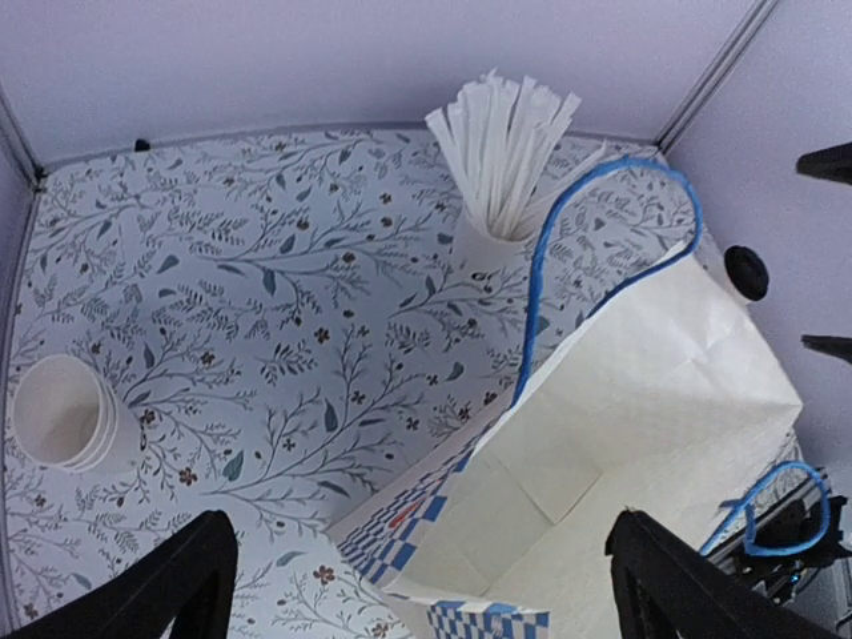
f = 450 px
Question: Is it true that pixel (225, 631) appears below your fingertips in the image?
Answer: Yes

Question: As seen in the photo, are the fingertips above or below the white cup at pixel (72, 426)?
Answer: Below

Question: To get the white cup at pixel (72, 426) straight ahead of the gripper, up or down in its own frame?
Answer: Down

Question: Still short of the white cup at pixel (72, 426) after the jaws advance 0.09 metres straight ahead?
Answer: Yes

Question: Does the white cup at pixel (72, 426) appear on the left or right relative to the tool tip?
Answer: Left

